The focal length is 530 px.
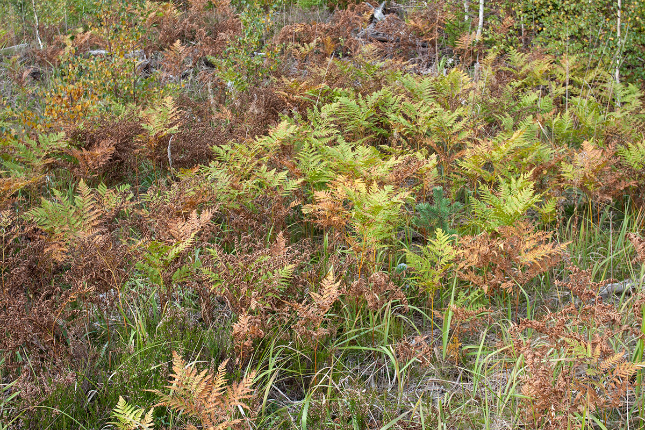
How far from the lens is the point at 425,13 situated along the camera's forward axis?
23.1ft

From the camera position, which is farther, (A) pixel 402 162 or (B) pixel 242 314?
(A) pixel 402 162

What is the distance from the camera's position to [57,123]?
4629mm

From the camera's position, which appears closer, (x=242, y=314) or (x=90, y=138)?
(x=242, y=314)

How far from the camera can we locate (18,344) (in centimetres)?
254

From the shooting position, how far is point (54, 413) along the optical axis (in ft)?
7.55

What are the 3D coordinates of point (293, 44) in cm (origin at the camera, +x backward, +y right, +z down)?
(-638, -35, -206)

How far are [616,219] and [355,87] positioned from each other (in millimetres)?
2755

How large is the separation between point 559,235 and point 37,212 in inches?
140

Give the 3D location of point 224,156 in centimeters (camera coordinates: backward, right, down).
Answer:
(-401, -74, -44)

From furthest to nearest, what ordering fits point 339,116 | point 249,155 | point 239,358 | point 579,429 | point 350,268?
1. point 339,116
2. point 249,155
3. point 350,268
4. point 239,358
5. point 579,429

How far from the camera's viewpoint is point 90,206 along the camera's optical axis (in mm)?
3475

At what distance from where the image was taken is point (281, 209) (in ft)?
11.8

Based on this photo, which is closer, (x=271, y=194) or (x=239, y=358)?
(x=239, y=358)

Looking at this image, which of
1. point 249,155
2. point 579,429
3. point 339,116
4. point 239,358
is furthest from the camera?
point 339,116

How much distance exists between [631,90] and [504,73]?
53.5 inches

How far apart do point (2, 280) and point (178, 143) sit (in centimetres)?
184

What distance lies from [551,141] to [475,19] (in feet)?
10.2

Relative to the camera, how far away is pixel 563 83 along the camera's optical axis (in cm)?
621

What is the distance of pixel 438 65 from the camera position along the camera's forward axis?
246 inches

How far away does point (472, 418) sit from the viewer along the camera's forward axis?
2.38m

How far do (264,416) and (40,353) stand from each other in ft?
3.96

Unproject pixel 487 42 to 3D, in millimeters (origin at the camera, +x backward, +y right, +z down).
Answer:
(-6984, 2173, -2279)
